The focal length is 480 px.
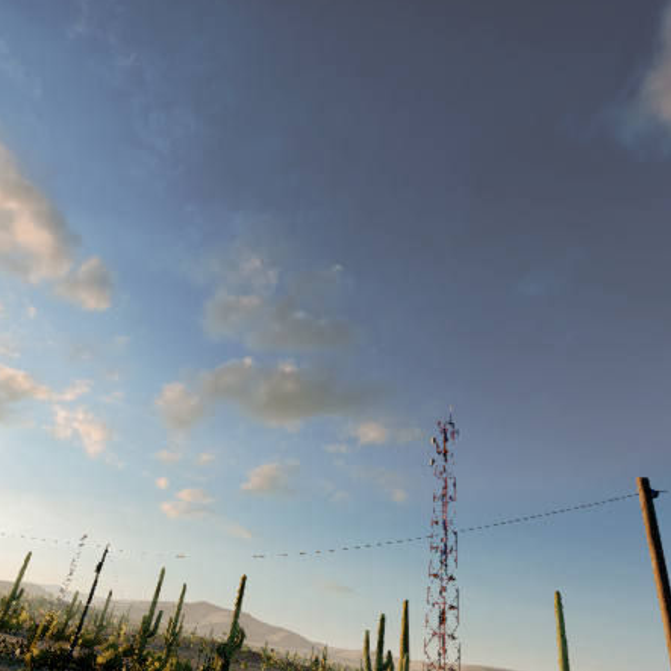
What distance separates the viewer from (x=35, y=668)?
2758 centimetres

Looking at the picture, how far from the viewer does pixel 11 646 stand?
36.1m

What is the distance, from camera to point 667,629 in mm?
8227

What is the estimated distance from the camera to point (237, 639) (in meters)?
37.2

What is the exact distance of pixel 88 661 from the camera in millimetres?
33517

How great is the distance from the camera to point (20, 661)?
2821 cm

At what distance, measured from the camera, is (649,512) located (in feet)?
30.9
